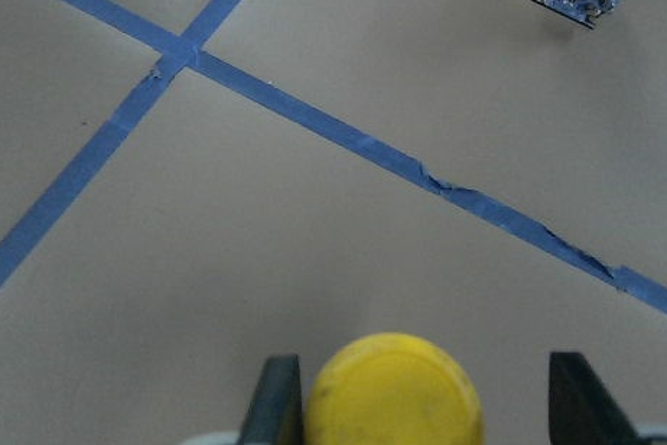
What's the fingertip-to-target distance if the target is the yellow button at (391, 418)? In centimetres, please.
2 cm
